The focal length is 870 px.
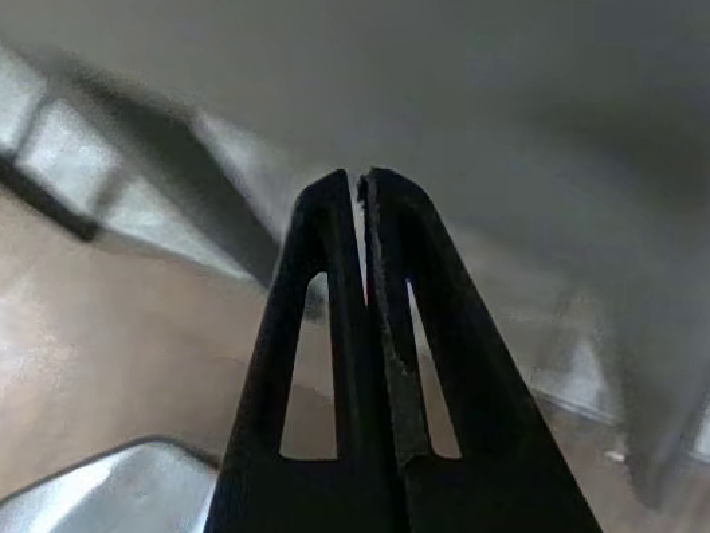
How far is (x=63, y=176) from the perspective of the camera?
96.1 centimetres

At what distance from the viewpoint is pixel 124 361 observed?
34.31 inches

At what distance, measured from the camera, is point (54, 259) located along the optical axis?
36.72 inches

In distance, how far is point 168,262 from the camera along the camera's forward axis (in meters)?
0.890

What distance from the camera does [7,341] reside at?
91.9 cm

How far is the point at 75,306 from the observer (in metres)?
0.906

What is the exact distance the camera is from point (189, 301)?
2.854 ft

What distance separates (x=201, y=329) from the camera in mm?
857
